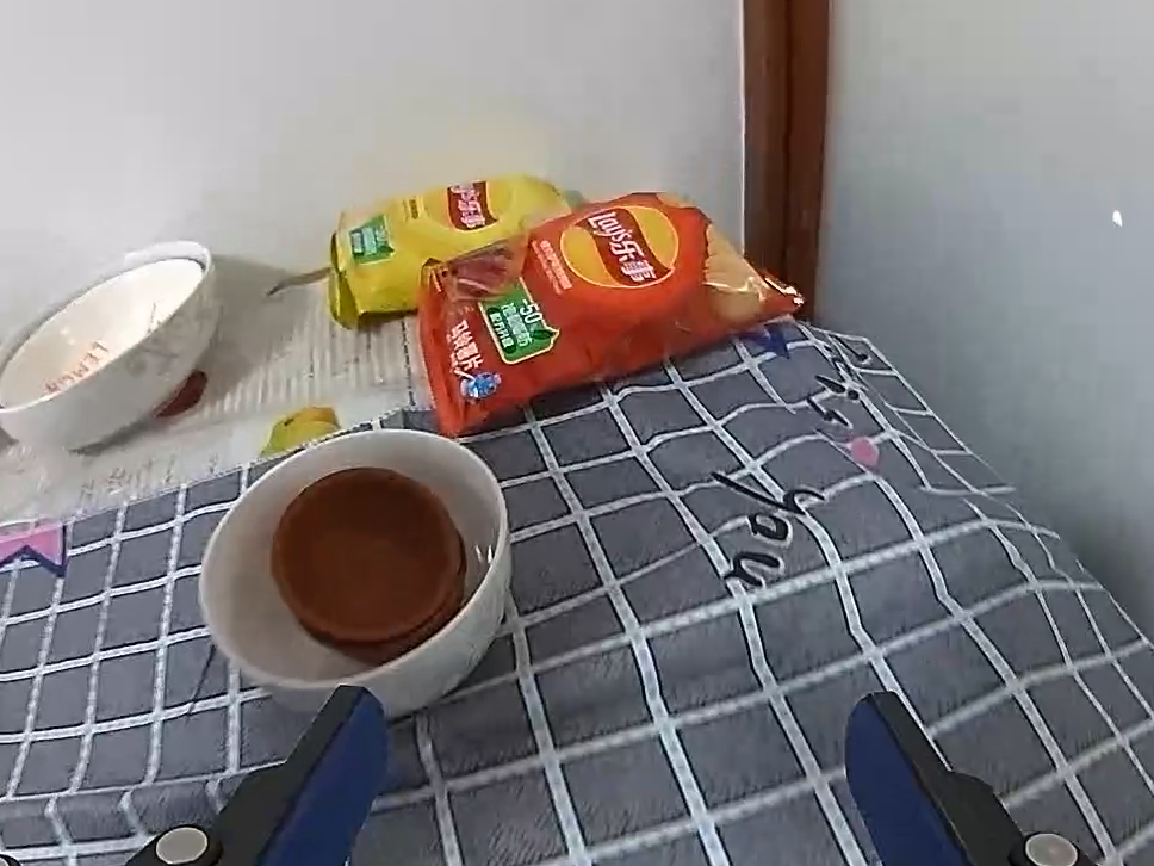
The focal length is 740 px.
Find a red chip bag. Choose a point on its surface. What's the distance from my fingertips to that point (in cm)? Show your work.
Where the fingertips would meet: at (623, 711), depth ~ 12.9 cm
Red chip bag: at (625, 284), depth ~ 37.1 cm
Ahead = object depth - fingertip depth = 37.1 - 12.9 = 24.2 cm
Right of the fingertips ~ 0.3 cm
Down from the fingertips ~ -15.3 cm
Straight-line distance = sqrt(ahead**2 + right**2 + down**2) = sqrt(24.2**2 + 0.3**2 + (-15.3)**2) = 28.6 cm
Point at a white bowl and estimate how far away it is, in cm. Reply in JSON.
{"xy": [62, 391], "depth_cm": 33.2}
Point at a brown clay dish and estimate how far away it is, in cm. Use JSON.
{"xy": [366, 552], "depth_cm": 26.6}
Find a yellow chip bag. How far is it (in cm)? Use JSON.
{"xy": [379, 246], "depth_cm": 43.3}
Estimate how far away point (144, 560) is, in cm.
32.9
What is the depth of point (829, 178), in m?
0.549
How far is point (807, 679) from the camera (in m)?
0.267
